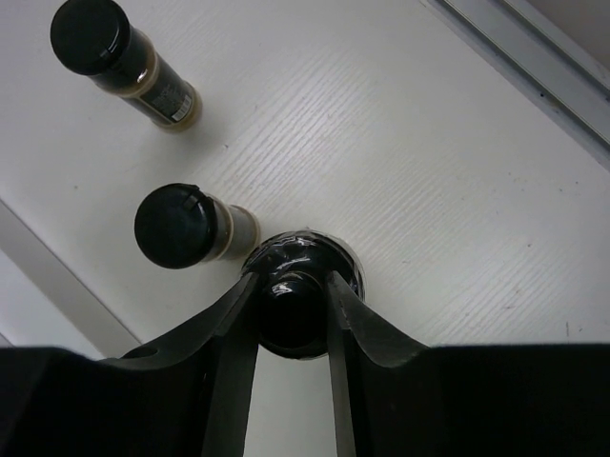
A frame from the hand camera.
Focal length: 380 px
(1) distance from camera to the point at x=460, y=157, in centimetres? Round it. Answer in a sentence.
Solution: The z-distance from the camera to the point at x=460, y=157 is 27 centimetres.
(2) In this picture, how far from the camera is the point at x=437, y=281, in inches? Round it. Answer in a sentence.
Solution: The distance from the camera to the point at x=437, y=281 is 10 inches.
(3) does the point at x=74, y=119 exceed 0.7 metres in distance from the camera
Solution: no
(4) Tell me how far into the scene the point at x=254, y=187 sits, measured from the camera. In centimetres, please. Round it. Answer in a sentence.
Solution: From where the picture was taken, the point at x=254, y=187 is about 28 centimetres away.
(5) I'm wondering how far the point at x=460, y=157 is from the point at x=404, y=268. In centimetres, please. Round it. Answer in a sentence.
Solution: Measured point to point, the point at x=404, y=268 and the point at x=460, y=157 are 9 centimetres apart.
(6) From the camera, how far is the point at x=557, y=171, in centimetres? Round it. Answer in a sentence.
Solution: The depth of the point at x=557, y=171 is 26 centimetres.
